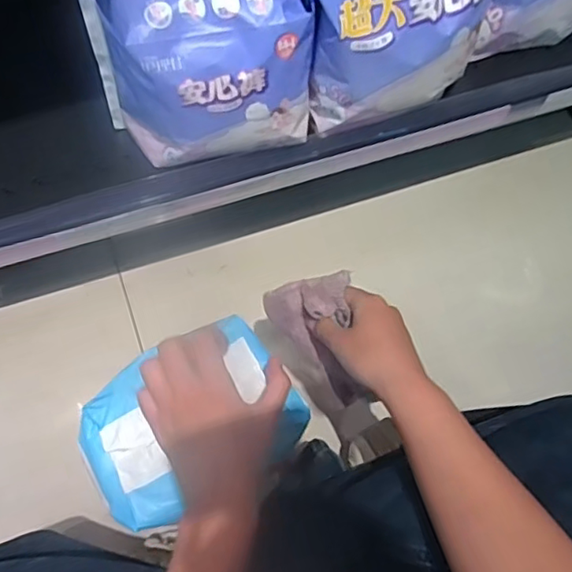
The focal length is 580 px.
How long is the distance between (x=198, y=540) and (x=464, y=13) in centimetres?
47.5

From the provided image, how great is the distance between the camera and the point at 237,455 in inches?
15.45

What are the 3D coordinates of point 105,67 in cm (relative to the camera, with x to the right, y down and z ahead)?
(-16.1, -19.2, 52.1)

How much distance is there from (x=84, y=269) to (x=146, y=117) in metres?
0.276

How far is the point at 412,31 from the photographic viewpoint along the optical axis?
50.4cm

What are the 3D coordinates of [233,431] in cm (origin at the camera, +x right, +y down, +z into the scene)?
(-3.7, 10.3, 39.9)

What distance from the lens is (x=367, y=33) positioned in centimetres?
49.1

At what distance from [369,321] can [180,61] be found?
0.251 m

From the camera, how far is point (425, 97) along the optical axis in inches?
23.59

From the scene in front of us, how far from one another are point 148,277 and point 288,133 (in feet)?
0.856

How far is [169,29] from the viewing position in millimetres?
451

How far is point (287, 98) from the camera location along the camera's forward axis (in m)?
0.525

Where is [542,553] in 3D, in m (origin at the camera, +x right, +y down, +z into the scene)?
(0.146, 0.153, 0.323)

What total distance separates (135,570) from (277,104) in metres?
0.396

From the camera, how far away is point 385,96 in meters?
0.559

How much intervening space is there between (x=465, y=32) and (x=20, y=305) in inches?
22.63

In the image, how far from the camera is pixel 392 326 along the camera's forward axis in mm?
453

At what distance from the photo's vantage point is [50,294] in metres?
0.714
